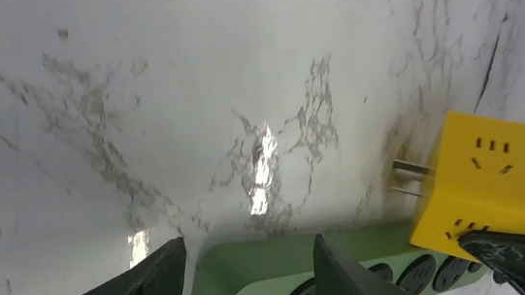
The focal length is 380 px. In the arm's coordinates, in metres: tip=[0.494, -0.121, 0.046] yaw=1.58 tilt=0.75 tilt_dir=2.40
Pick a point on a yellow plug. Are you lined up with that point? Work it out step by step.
Yellow plug: pixel (489, 176)
Where the gripper would land if lowered vertically: (211, 217)
Gap right in the image: about 0.120 m
Gap up in the image: about 0.015 m
Image right, in the arm's axes = (cos(yaw), sin(yaw)) = (cos(1.58), sin(1.58)) = (-0.009, 1.000)
Image up, in the arm's axes = (-sin(yaw), cos(yaw)) = (-1.000, -0.009)
Move = gap right * image right + gap up * image up = 0.120 * (-0.009, 1.000) + 0.015 * (-1.000, -0.009) = (-0.016, 0.120) m
New position = tip + move = (0.494, -0.121) + (-0.016, 0.120) = (0.478, -0.001) m
Length of the move = sqrt((-0.016)^2 + 0.120^2) = 0.121 m
Lined up (within 0.02 m)? 0.121 >= 0.02, so no
